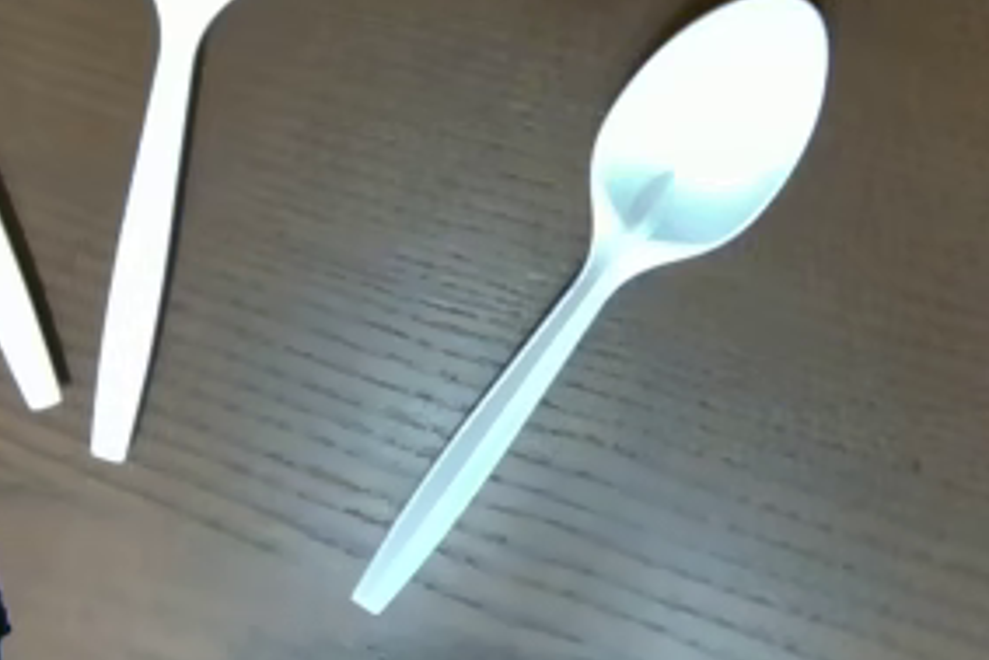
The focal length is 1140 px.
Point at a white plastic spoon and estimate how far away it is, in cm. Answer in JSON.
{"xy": [711, 120], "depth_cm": 22.8}
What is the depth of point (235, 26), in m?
0.25
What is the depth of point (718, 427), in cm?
25.0
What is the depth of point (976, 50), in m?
0.23
